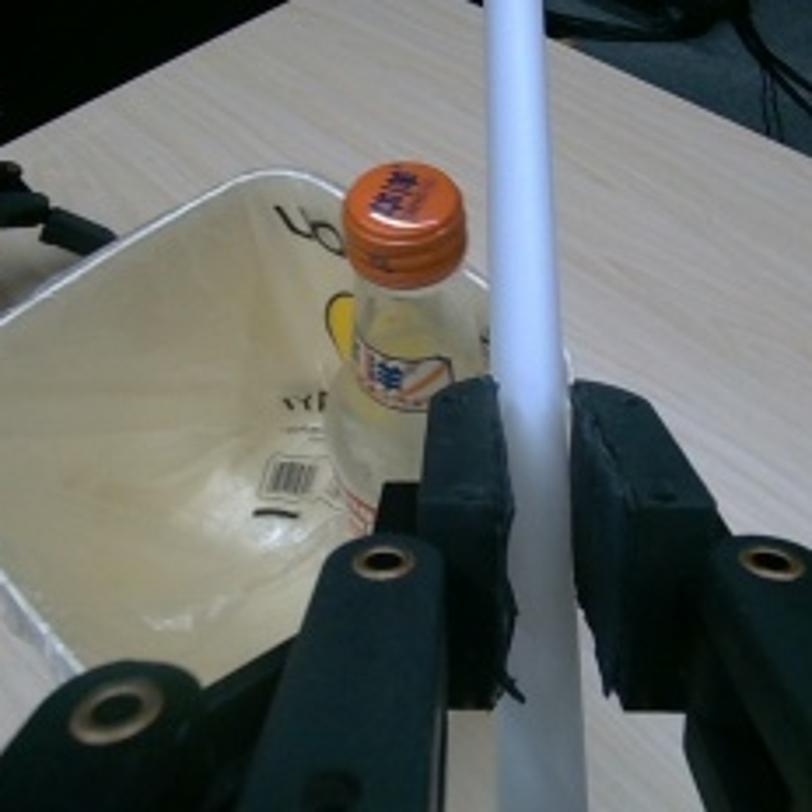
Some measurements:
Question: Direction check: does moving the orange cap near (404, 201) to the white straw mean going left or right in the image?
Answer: right

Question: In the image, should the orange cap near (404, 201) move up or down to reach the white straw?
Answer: down

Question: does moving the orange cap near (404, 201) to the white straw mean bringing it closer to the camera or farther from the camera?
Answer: closer

